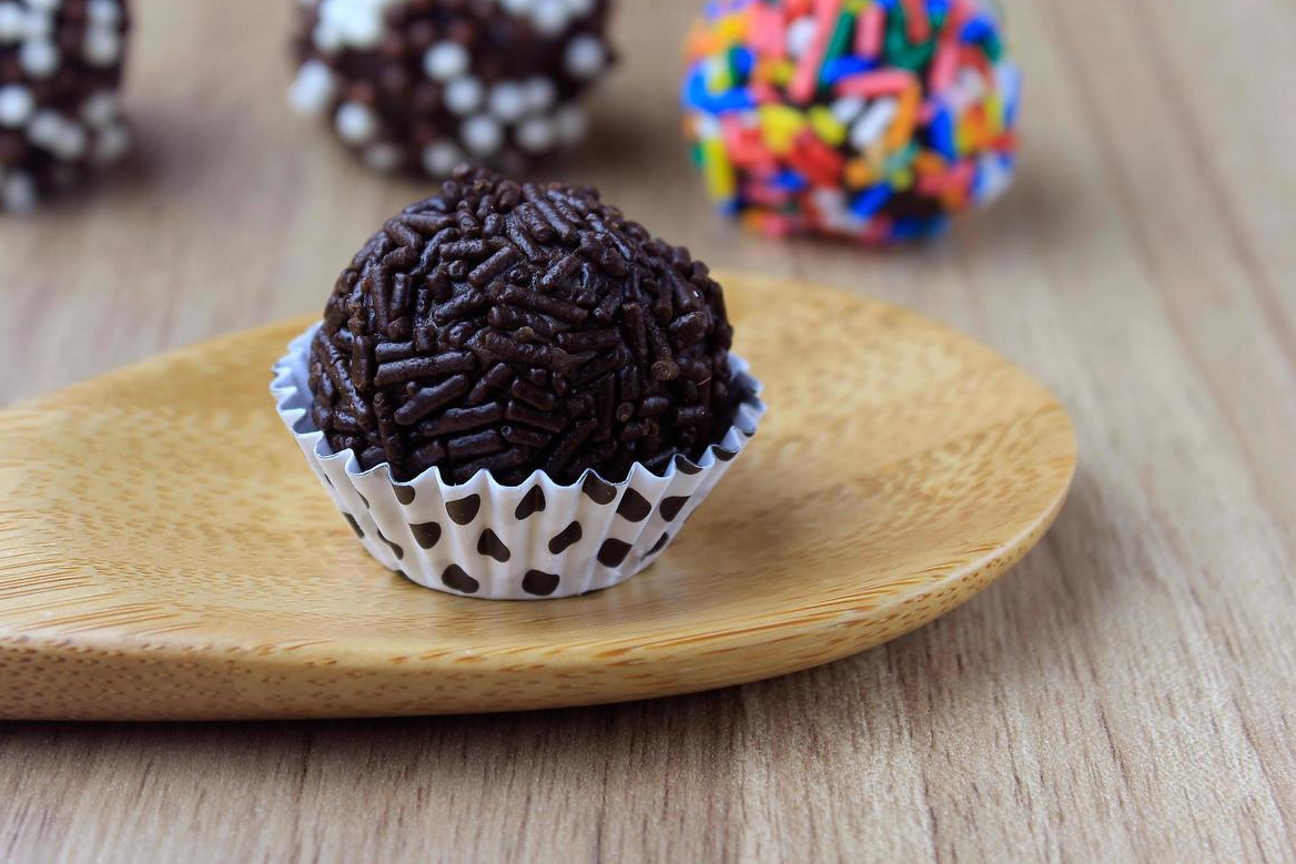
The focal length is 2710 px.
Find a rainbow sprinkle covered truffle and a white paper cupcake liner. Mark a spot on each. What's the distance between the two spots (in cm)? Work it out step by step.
Rainbow sprinkle covered truffle: pixel (849, 85), depth ≈ 26.1 cm
White paper cupcake liner: pixel (507, 519), depth ≈ 20.9 cm
Offset across the image ≈ 5.1 cm
Depth offset = 26.1 - 20.9 = 5.2 cm
Straight-line distance = sqrt(offset across the image^2 + depth offset^2) = sqrt(5.1^2 + 5.2^2) = 7.3 cm
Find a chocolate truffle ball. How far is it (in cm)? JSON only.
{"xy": [522, 339], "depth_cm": 20.6}
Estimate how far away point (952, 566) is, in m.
0.207
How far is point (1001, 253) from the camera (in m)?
0.281
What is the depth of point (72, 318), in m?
0.267
